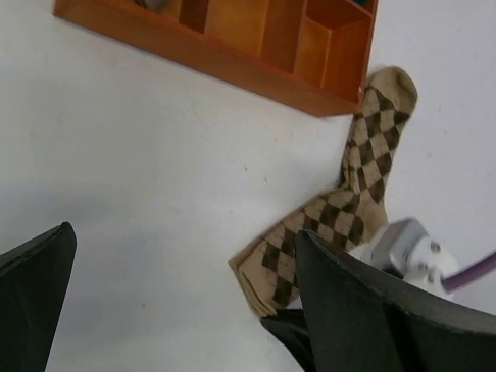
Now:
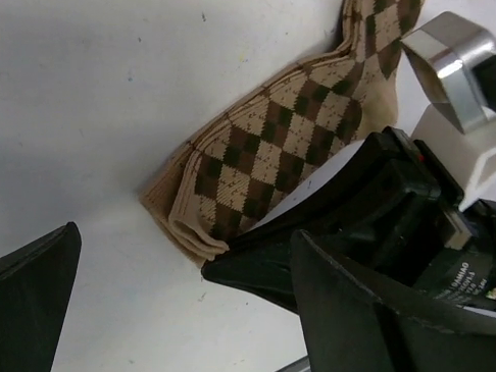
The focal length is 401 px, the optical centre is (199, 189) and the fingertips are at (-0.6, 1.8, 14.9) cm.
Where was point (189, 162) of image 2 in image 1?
[259, 246]
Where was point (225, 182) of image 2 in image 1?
[282, 263]
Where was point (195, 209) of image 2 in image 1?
[264, 277]
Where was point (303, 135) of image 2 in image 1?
[327, 237]
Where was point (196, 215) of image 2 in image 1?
[264, 281]
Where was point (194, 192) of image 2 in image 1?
[262, 264]
